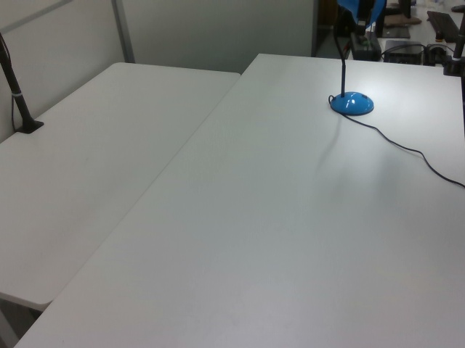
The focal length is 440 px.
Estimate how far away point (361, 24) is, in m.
1.051
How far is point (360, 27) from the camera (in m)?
1.054
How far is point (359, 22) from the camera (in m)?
1.048
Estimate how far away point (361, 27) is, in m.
1.054
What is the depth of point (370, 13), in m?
1.122
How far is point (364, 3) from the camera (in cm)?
100.9
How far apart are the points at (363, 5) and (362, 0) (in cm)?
1.2
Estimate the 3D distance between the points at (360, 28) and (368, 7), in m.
0.057
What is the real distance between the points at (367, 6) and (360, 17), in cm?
2.7
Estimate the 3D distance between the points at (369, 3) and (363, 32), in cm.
7.4
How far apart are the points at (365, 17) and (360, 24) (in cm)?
3.0
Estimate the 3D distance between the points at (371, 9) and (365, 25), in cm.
3.6
